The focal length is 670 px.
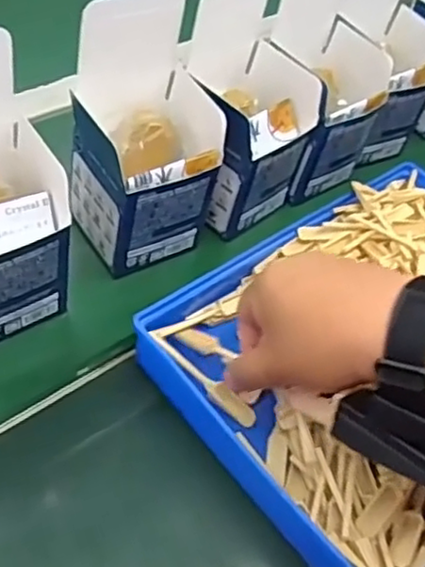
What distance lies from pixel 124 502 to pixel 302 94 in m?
0.34

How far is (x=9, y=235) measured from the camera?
42.3cm

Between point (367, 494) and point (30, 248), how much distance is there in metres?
0.25

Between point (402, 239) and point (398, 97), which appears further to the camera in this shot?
point (398, 97)

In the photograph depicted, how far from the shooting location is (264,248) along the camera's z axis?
1.703 ft

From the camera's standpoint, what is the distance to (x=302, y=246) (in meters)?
0.52

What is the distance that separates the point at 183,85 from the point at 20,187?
0.466ft

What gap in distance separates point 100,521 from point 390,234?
298 millimetres

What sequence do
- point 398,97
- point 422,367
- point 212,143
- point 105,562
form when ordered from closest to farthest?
point 422,367 → point 105,562 → point 212,143 → point 398,97

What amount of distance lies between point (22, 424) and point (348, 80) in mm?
408

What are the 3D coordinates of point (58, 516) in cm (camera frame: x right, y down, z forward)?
(-8.9, 13.5, 38.8)

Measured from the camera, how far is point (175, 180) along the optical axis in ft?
1.52

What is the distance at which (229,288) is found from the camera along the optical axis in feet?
1.58

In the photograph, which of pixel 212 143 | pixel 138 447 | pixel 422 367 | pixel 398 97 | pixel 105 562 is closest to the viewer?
pixel 422 367

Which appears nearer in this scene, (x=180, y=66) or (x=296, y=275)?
(x=296, y=275)

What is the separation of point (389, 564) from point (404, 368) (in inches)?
5.02

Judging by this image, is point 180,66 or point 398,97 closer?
point 180,66

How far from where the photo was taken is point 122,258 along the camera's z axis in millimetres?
501

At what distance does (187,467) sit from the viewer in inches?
16.71

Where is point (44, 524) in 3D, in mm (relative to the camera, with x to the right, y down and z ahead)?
(-97, 138, 384)

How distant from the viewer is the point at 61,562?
0.38m

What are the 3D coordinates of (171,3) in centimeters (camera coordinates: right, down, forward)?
(-2.8, -19.3, 45.2)

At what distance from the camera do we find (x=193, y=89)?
1.589 feet
